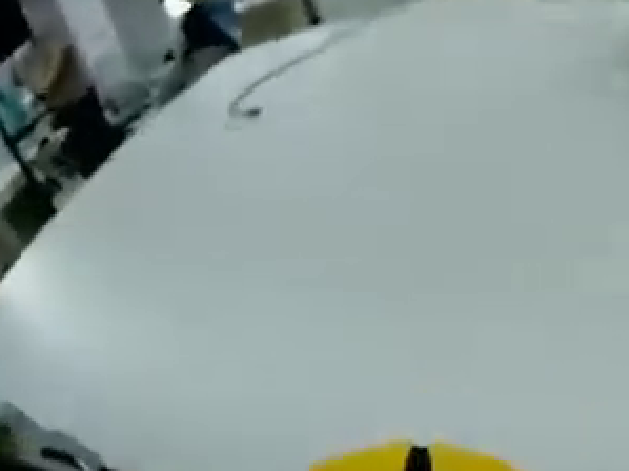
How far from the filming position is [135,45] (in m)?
3.494

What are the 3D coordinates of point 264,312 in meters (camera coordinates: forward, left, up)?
(0.349, 0.041, -0.060)

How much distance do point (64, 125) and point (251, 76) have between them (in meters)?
1.734

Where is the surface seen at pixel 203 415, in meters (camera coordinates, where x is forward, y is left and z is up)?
(0.295, 0.084, -0.126)

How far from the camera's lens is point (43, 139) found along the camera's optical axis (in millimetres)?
2027

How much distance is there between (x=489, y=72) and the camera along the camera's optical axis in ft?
1.692

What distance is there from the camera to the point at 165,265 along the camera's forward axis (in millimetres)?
474

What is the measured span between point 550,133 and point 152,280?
1.419 ft

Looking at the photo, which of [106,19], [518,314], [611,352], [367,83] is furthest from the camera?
[106,19]

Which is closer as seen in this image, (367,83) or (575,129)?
(575,129)

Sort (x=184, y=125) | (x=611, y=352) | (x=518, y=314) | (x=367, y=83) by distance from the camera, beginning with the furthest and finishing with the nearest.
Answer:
(x=184, y=125), (x=367, y=83), (x=518, y=314), (x=611, y=352)

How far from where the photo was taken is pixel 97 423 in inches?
13.19

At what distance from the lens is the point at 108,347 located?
408mm

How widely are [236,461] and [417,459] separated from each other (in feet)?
0.650

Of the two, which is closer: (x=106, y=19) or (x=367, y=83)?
(x=367, y=83)

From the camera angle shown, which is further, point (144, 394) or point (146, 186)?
point (146, 186)

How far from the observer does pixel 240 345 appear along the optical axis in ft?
1.091

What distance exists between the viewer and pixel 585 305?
22.6cm

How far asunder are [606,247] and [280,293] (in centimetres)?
24.8

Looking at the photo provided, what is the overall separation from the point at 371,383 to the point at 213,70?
119.1cm

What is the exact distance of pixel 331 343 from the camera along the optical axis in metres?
0.296

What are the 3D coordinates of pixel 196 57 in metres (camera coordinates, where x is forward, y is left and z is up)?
(2.574, 0.779, 1.086)

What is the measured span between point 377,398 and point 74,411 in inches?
11.90
